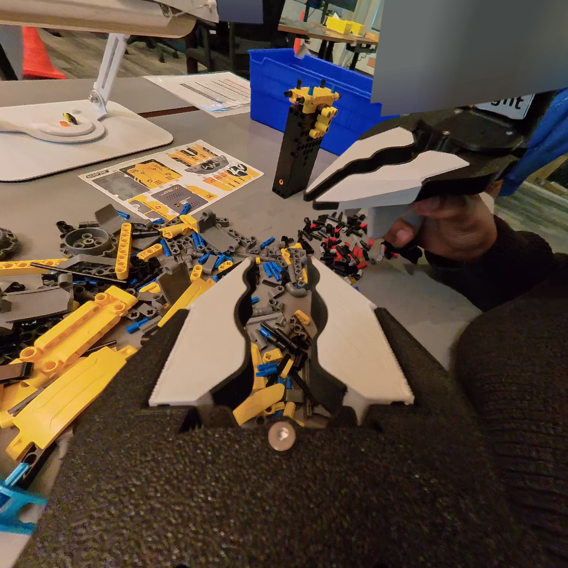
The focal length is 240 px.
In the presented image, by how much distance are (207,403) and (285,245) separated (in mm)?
223

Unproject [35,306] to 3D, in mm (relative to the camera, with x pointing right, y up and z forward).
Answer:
(-170, -16, 163)

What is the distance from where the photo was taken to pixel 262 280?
0.776 feet

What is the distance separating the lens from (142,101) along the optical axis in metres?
0.435

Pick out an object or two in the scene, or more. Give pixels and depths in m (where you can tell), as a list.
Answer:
- blue bin (307, 86)
- sticker sheet (172, 178): 0.308 m

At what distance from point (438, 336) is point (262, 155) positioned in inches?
14.69

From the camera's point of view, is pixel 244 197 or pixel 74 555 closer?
pixel 74 555

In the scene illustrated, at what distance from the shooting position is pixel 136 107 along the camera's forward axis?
0.414 metres

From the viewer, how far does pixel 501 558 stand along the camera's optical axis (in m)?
0.037

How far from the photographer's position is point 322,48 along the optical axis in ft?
10.636

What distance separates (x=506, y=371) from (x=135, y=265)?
0.975ft

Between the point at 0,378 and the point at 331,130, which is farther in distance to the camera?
the point at 331,130

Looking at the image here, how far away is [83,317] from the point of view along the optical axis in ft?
0.536

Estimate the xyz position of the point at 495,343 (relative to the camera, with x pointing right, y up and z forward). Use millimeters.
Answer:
(171, -48, 193)

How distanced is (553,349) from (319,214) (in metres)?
0.259

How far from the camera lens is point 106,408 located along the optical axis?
61mm

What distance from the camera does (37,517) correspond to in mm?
114

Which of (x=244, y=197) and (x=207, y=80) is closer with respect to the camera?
(x=244, y=197)
